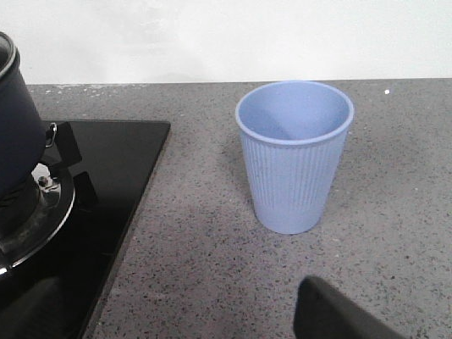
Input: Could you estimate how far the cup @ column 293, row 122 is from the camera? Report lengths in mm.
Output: Roughly 341 mm from the viewpoint.
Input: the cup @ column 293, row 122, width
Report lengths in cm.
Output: 7.3 cm, roughly.
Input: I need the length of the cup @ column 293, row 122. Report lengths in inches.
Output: My estimate is 4.7 in.
